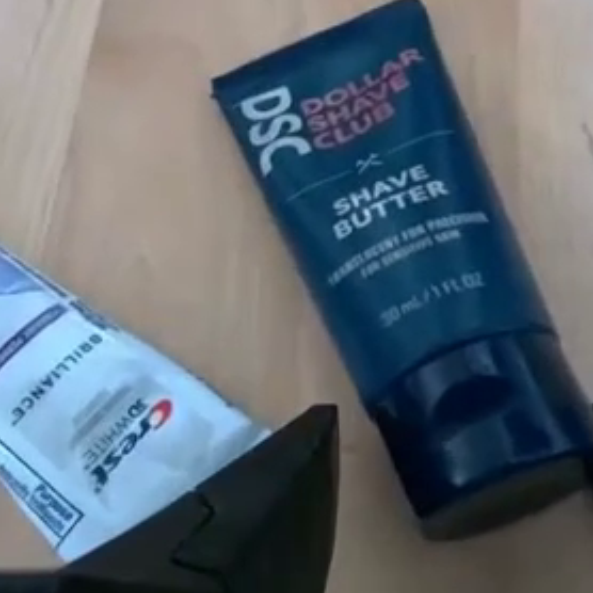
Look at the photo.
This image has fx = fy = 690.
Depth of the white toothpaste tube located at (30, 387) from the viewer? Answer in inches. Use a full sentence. The depth of the white toothpaste tube located at (30, 387) is 4.4 in.
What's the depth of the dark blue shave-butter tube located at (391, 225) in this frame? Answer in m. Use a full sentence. From the viewpoint of this photo, the dark blue shave-butter tube located at (391, 225) is 0.101 m away.
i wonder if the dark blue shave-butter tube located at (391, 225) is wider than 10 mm yep
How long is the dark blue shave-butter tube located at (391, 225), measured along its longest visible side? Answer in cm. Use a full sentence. At its longest, the dark blue shave-butter tube located at (391, 225) measures roughly 8.8 cm.
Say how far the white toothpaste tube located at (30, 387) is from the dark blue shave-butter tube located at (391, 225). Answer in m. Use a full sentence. Between the white toothpaste tube located at (30, 387) and the dark blue shave-butter tube located at (391, 225), the distance is 0.064 m.
